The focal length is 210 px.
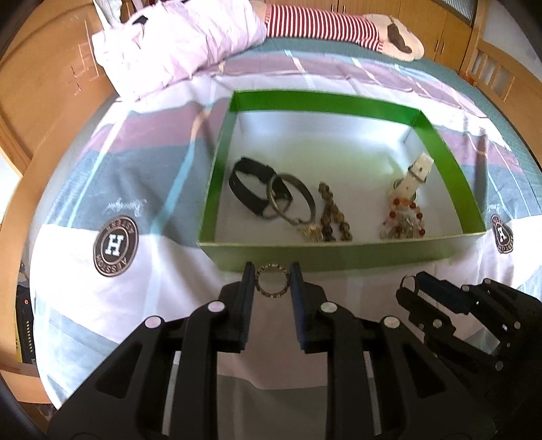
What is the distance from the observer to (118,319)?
164 mm

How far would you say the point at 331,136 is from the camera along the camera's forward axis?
28.9 centimetres

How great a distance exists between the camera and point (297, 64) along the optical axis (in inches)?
17.86

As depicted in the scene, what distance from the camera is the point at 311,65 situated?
1.478 feet

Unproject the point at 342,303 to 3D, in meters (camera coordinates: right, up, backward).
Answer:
(0.068, -0.084, -0.177)

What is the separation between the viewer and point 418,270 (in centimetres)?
18.6

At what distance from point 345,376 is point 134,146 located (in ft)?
1.326

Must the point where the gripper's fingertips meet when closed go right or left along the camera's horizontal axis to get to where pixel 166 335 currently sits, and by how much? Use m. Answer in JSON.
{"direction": "left", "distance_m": 0.041}

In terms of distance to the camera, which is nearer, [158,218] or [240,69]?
[158,218]

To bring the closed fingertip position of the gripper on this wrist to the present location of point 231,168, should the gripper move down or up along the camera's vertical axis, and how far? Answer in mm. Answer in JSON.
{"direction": "up", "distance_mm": 86}

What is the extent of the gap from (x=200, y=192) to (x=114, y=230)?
133 mm

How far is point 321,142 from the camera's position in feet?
0.924

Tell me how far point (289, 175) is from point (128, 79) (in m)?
0.482

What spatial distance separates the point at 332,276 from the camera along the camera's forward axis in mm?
191

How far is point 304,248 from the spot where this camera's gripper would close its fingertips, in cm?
2.7

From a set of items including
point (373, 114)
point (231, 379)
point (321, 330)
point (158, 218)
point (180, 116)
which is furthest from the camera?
point (180, 116)

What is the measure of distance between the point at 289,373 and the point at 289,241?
0.430ft

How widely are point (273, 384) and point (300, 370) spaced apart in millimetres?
28

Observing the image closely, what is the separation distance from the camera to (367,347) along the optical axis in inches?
2.52

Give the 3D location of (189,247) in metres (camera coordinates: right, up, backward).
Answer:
(-0.087, -0.034, -0.208)

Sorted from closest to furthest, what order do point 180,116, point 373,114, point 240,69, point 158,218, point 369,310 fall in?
point 369,310 < point 158,218 < point 373,114 < point 180,116 < point 240,69

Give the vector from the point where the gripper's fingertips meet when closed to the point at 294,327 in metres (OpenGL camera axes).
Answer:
(0.022, -0.067, -0.038)

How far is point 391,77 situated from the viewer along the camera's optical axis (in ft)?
1.470

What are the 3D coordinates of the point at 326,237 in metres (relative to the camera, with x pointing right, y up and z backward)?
(0.057, -0.022, -0.206)

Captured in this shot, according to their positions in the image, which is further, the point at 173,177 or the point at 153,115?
the point at 153,115

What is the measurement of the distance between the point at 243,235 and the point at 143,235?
123mm

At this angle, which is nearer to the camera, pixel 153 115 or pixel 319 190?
pixel 319 190
